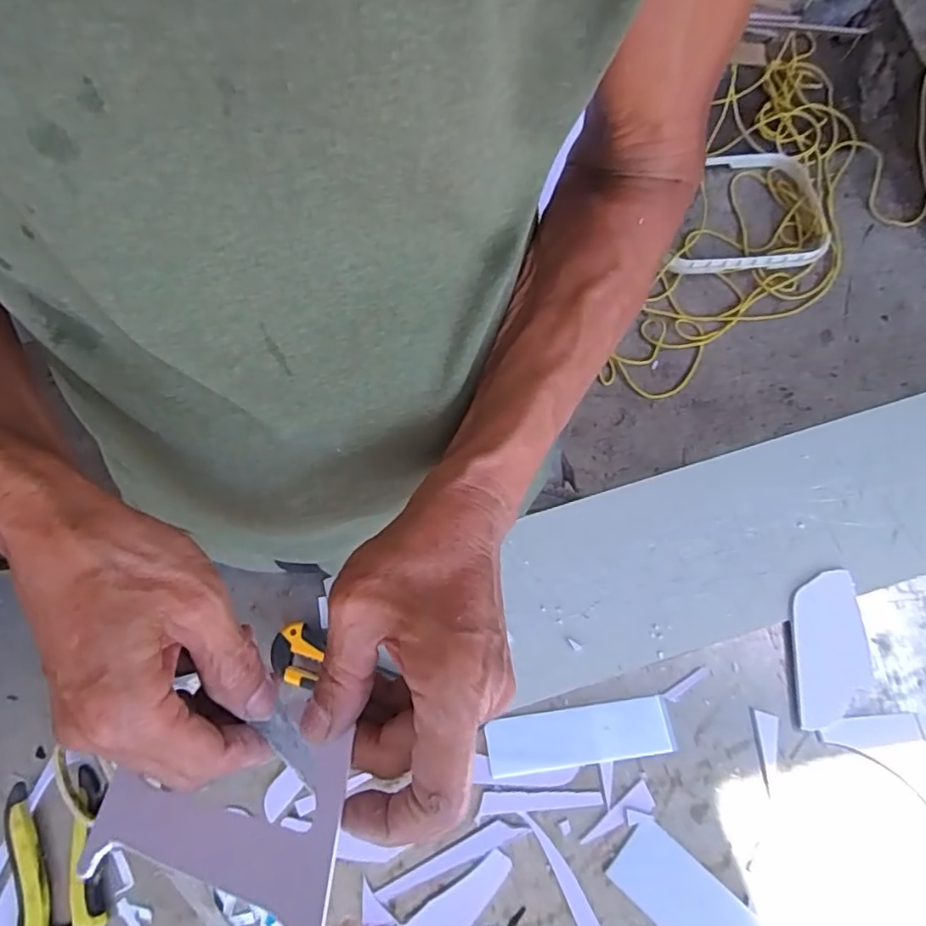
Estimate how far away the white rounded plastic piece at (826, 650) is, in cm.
45.0
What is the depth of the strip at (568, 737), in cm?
43.8
